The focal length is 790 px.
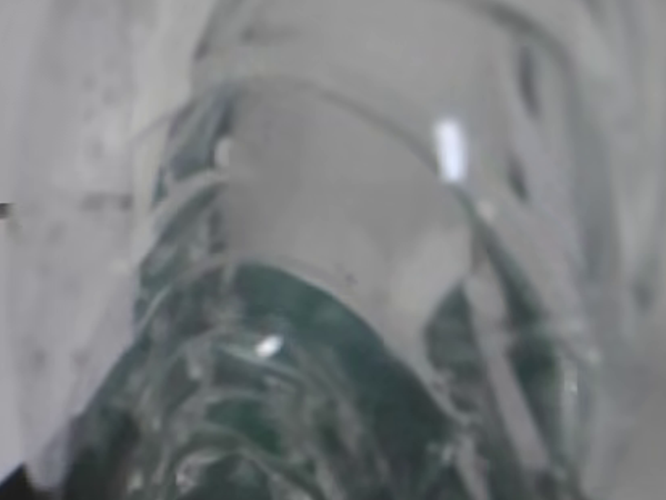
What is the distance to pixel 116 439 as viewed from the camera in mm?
97

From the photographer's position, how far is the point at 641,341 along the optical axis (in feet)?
0.754

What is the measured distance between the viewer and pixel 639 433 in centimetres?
23.7

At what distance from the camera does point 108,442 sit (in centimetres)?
9.5

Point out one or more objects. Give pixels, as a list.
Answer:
- bottle (331, 244)

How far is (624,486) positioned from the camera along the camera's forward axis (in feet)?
0.796
